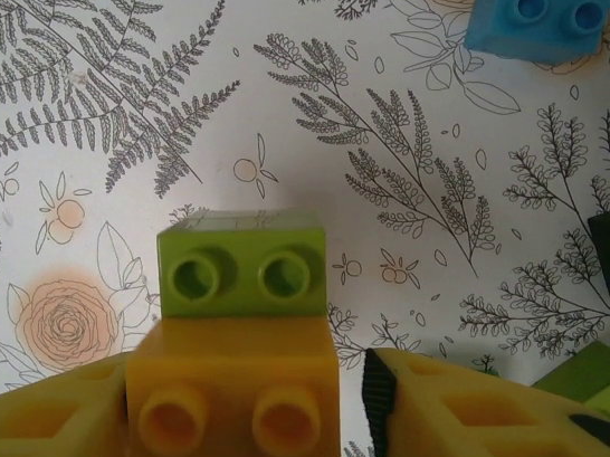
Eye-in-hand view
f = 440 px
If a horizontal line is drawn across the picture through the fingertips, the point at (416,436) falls below it.
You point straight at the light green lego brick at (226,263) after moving 7 mm left and 25 mm up.
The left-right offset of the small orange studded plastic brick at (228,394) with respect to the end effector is 6 mm left.
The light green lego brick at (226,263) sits 86 mm from the camera.
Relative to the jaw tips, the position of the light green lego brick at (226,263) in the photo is higher.
